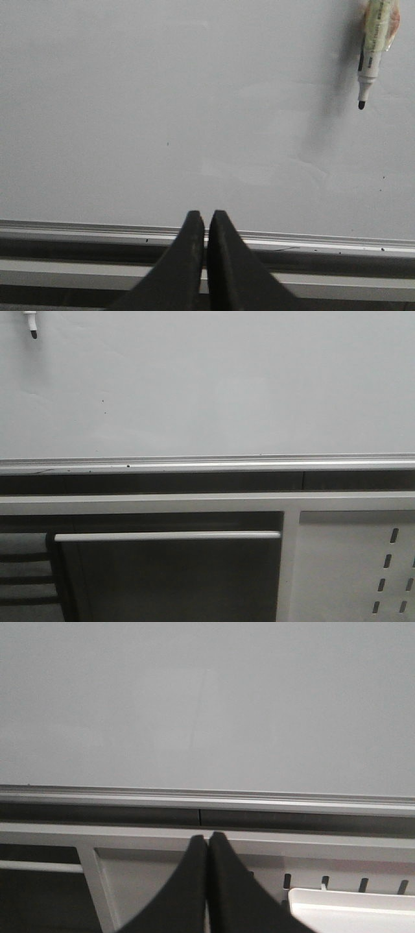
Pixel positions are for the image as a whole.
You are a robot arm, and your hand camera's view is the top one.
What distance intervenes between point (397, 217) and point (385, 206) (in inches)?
0.71

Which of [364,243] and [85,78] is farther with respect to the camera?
[364,243]

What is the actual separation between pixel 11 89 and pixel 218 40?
0.168 m

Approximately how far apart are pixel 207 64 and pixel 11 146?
177 mm

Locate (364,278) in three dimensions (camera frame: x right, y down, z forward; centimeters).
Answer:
(16.4, 14.3, 33.9)

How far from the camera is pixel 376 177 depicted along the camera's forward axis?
294 millimetres

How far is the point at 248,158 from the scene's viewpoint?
0.283 metres

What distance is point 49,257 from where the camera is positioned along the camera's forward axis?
0.308 meters

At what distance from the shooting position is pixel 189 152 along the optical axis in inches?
10.98

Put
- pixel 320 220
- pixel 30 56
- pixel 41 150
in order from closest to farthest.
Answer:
pixel 30 56 < pixel 41 150 < pixel 320 220

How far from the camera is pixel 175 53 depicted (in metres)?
0.253

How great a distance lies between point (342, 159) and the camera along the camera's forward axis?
28.7cm

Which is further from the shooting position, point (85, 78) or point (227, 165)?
point (227, 165)

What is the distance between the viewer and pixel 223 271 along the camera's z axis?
0.076 m

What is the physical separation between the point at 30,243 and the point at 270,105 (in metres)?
0.253

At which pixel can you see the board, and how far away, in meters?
[169,97], 0.263 meters

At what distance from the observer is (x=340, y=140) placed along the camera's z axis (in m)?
0.282

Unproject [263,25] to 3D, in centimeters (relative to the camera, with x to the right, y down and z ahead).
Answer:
(4.3, -9.1, 25.0)
